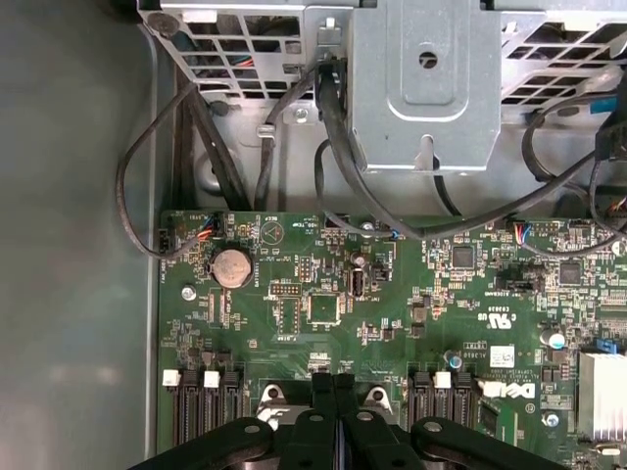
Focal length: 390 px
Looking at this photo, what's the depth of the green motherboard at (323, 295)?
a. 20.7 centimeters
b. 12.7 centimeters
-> a. 20.7 centimeters
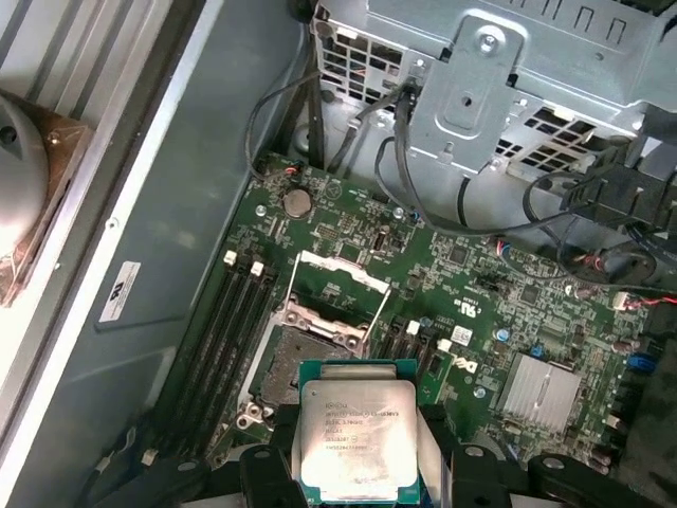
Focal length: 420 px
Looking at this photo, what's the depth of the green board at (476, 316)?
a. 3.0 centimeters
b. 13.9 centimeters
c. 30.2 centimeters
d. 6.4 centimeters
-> c. 30.2 centimeters
